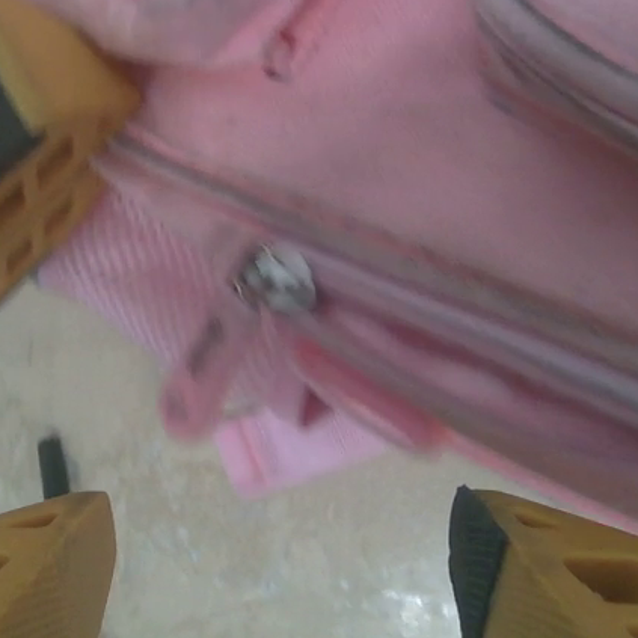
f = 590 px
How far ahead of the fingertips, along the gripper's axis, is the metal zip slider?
3.2cm
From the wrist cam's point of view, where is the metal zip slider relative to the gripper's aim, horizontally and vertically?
0.3cm left and 3.0cm up
